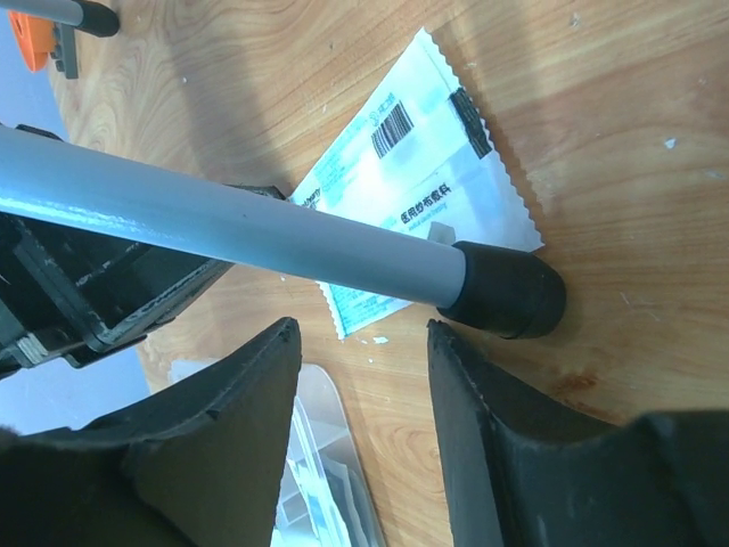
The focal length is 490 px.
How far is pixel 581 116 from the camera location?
0.097 metres

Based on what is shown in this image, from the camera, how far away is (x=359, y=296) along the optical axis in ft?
0.579

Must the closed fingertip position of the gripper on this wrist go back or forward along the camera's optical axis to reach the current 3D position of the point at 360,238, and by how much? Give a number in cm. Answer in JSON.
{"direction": "back", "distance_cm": 5.1}

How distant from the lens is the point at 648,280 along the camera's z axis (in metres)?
0.095

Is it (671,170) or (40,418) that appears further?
(40,418)

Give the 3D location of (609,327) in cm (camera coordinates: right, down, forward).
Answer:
(5.4, 1.2, 10.5)

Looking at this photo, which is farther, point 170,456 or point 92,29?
point 92,29

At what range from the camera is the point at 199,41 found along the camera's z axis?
9.06 inches

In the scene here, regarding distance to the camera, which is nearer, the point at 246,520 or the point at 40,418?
the point at 246,520

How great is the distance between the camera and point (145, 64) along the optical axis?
0.987 ft

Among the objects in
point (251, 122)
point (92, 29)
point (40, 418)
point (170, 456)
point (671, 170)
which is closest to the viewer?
point (170, 456)

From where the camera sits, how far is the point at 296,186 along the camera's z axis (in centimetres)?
19.6

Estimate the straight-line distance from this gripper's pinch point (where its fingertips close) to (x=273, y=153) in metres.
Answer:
0.093

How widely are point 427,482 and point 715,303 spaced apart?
124 mm

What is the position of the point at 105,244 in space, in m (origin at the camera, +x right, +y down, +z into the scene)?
(-0.098, -0.011, 0.188)

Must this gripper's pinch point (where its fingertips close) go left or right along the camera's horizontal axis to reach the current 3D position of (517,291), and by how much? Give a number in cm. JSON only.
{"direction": "right", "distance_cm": 3.3}

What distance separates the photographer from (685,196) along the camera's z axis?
0.282ft

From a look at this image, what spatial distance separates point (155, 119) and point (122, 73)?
2.48 inches

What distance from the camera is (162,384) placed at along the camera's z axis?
0.541m

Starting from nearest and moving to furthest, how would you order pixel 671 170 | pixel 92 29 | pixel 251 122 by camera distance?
pixel 671 170
pixel 251 122
pixel 92 29

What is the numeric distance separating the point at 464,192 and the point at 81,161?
3.31 inches

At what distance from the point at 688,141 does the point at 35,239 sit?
199 millimetres

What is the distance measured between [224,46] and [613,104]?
0.175 metres

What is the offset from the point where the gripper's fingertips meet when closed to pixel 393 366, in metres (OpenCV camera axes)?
(0.010, 0.016, 0.027)

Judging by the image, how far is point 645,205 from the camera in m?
0.092

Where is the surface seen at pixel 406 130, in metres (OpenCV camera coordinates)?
(0.012, -0.040, 0.135)
